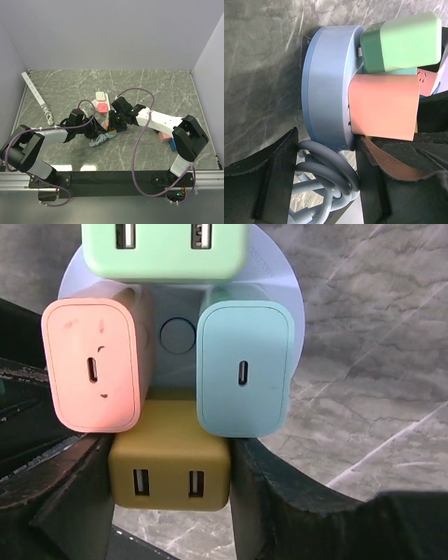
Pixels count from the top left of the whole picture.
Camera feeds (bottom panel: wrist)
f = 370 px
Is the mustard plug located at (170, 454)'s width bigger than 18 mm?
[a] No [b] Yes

b

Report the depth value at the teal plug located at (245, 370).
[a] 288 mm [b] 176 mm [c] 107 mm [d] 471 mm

c

